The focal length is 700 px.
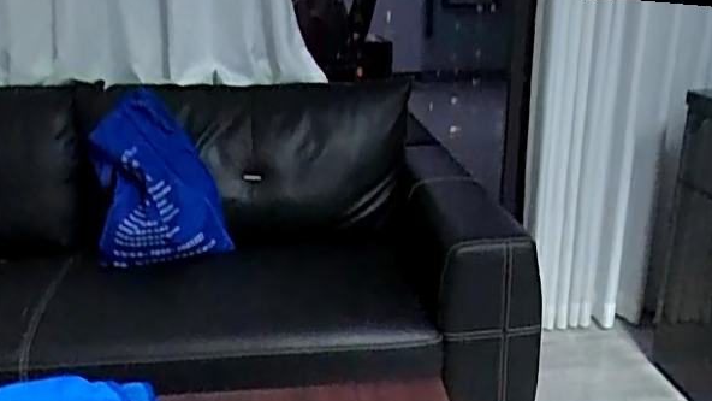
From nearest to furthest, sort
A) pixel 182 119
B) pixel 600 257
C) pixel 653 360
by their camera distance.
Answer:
pixel 182 119 → pixel 653 360 → pixel 600 257

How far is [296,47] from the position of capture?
68.63 inches

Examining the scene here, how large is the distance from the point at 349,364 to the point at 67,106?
0.967m

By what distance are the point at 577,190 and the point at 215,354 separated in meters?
1.474

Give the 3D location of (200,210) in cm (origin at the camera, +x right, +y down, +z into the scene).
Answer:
(-35.4, 2.2, 158.9)

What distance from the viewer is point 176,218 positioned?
1556 millimetres

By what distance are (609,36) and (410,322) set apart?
1521 mm

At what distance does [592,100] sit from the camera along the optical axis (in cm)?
241.0

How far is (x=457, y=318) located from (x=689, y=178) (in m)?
1.062

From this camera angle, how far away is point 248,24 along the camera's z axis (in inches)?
66.46

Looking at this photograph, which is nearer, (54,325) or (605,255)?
(54,325)

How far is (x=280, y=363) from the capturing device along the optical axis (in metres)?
1.358

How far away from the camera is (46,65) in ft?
5.931

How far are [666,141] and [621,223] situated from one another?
1.199 ft

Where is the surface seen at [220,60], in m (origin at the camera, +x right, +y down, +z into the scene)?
(-0.347, -0.357, 1.788)

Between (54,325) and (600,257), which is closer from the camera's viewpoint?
(54,325)

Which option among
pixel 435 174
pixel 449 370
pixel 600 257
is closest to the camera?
pixel 449 370

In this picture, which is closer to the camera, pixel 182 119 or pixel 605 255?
pixel 182 119

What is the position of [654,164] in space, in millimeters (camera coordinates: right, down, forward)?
(1084, -131, 2536)

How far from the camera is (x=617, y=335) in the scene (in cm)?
220.2

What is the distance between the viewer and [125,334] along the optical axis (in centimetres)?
185.6

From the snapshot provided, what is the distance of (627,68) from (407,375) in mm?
1508

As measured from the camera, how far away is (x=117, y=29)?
1701mm
